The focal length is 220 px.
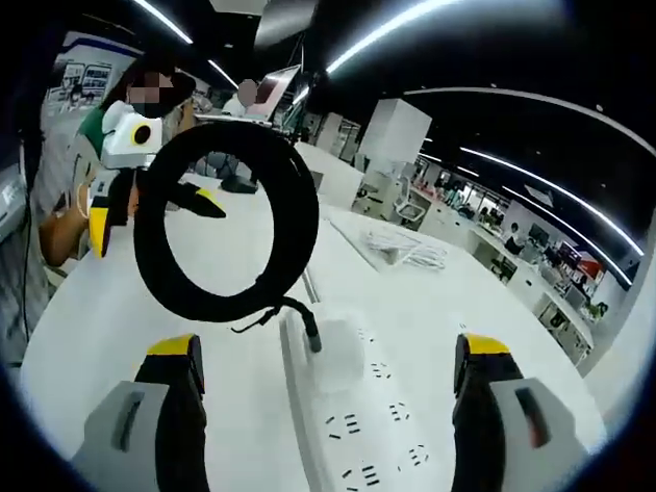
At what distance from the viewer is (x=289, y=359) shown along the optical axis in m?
0.191

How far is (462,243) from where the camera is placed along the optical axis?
230.1cm

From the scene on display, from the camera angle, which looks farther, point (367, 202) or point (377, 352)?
point (367, 202)

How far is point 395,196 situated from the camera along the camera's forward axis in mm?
3518

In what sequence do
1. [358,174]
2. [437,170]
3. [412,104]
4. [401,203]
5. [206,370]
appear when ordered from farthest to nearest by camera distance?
[437,170] → [412,104] → [401,203] → [358,174] → [206,370]

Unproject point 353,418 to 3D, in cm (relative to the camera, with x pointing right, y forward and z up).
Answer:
(1.8, 12.5, -12.7)

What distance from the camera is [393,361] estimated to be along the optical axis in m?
0.228

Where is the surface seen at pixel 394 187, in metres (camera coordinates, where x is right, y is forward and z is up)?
(1.147, 3.622, 1.012)

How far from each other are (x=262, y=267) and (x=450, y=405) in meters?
0.310

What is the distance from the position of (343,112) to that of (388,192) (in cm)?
267.0

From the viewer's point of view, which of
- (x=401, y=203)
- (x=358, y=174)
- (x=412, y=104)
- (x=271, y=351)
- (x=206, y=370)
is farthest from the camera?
(x=412, y=104)

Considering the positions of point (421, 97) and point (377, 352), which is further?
point (421, 97)

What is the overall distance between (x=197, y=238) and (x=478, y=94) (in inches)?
155.12

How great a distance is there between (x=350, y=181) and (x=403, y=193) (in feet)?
4.912

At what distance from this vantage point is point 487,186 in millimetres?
4189

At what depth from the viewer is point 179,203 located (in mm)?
221

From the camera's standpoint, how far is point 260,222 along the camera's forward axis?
423mm

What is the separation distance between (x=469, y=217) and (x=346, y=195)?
8.761 ft

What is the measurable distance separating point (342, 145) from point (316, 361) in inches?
218.49

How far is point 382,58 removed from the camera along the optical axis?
262.8cm

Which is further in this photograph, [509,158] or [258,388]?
[509,158]

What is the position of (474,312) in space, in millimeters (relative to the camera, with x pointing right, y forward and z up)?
(326, 398, -150)

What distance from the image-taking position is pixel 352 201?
2.263 metres
